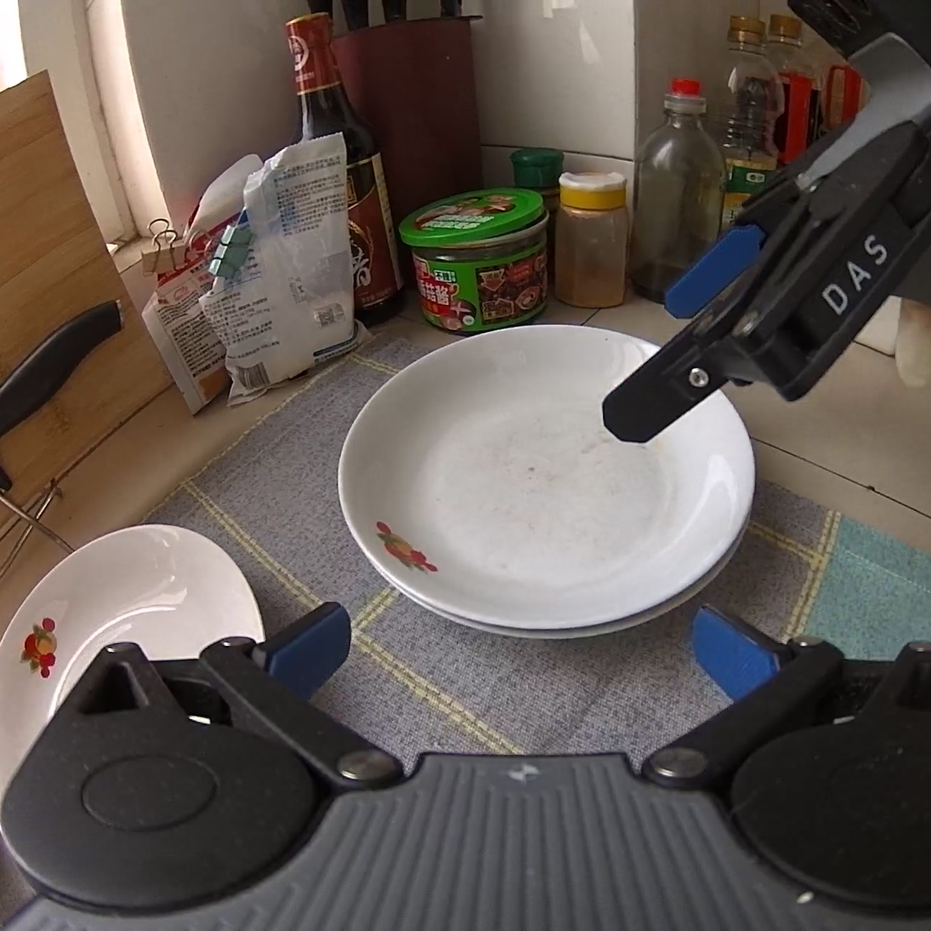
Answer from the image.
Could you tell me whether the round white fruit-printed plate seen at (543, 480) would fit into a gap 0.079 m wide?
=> no
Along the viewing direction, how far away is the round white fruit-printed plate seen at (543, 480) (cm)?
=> In camera coordinates, the round white fruit-printed plate seen at (543, 480) has a depth of 25.6 cm.
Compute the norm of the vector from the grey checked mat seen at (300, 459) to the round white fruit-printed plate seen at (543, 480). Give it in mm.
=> The segment joining the grey checked mat seen at (300, 459) and the round white fruit-printed plate seen at (543, 480) has a length of 138 mm.
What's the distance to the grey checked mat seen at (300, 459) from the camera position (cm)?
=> In camera coordinates, the grey checked mat seen at (300, 459) has a depth of 28.3 cm.
